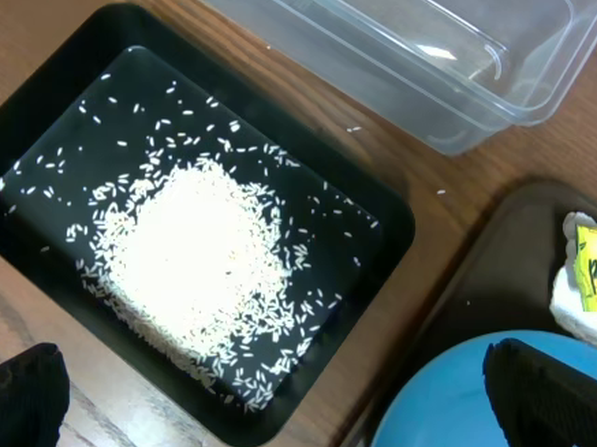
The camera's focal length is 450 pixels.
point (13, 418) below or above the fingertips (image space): Below.
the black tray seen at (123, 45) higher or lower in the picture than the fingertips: Higher.
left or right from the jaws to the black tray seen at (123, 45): Left.
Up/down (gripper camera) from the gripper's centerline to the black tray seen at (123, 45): Up.
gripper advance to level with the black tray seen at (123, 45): 291 millimetres.
